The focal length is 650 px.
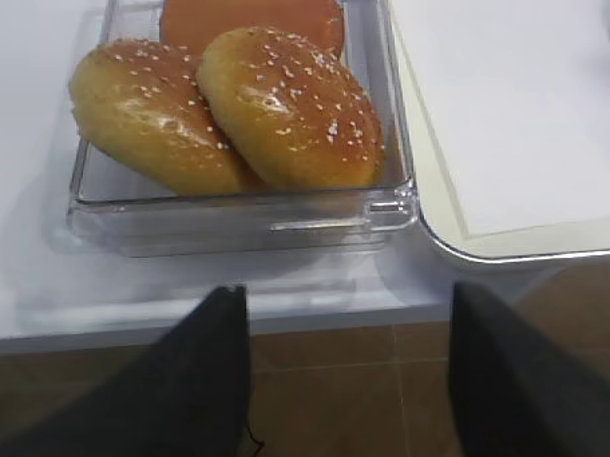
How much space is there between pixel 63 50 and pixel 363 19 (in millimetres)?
164

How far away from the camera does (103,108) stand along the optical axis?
242mm

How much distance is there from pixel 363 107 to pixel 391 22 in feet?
0.388

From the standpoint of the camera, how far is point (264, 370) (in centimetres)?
110.3

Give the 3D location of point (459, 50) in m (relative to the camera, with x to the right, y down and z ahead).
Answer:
(0.083, -0.096, 0.347)

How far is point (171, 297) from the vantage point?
0.277 meters

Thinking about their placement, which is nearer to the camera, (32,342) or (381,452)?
(32,342)

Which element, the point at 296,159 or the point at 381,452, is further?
the point at 381,452

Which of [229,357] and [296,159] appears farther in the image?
[296,159]

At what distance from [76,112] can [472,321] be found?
19.6cm

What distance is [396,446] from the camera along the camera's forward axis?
1015mm

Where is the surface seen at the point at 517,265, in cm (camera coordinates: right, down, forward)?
(8.1, 1.4, 24.6)

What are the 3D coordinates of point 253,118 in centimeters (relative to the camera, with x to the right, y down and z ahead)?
(-1.8, -3.9, 23.1)

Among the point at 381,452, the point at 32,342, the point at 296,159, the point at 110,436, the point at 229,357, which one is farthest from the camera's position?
the point at 381,452

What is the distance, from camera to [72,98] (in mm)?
254

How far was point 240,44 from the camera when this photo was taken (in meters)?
0.245

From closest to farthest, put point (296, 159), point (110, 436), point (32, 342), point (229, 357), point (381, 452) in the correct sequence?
point (110, 436)
point (229, 357)
point (296, 159)
point (32, 342)
point (381, 452)

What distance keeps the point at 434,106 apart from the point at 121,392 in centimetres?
27.3

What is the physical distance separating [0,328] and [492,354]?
0.240m

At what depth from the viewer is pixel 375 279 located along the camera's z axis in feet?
0.893

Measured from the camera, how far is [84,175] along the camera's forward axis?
0.905ft

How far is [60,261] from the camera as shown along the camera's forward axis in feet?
0.959

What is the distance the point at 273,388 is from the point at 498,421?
102.3 centimetres
